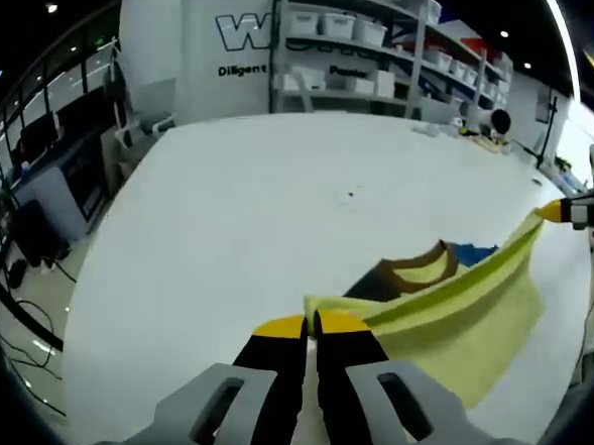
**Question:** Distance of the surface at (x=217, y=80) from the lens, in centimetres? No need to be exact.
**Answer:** Roughly 182 cm.

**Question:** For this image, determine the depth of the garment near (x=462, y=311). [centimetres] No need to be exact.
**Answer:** Roughly 16 cm.

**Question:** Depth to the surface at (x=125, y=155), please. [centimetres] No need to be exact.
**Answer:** Roughly 130 cm.

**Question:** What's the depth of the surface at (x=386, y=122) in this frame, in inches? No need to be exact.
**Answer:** Roughly 32 in.

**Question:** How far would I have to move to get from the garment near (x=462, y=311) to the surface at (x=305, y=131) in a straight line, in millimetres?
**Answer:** Roughly 611 mm.

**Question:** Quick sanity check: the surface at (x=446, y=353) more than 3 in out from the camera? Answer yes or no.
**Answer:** Yes.

